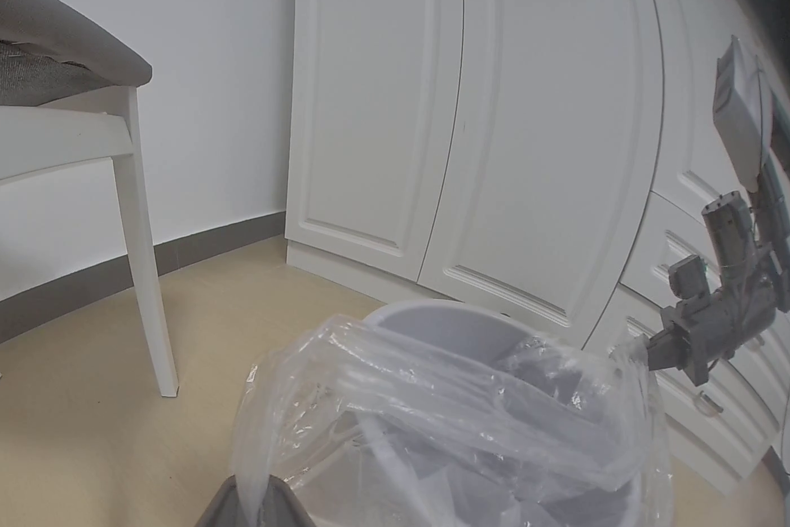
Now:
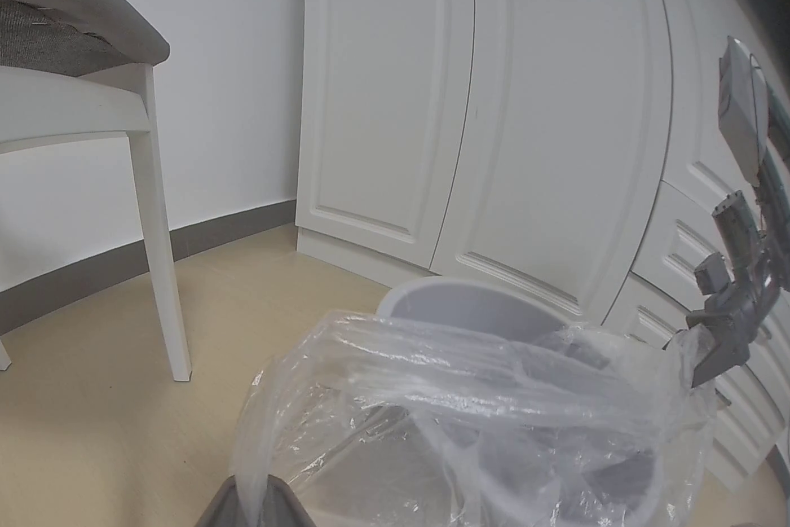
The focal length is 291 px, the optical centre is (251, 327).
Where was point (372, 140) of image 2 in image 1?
[360, 154]
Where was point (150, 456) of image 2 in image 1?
[137, 472]
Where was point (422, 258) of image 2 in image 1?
[409, 271]
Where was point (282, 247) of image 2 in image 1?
[271, 259]
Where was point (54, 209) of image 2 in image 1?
[45, 223]
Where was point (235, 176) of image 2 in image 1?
[225, 188]
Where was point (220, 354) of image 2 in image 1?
[207, 369]
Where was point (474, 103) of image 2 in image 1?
[462, 117]
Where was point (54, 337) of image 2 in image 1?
[44, 350]
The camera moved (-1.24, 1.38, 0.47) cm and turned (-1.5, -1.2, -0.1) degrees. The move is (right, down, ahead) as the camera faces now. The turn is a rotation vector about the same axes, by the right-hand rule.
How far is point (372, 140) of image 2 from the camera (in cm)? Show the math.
Match in image 1: (360, 154)
Lens distortion: too large to triangulate
Estimated depth ≈ 56.2 cm
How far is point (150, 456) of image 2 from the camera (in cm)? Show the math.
Match in image 1: (137, 472)
Lens distortion: too large to triangulate
Estimated depth ≈ 34.4 cm
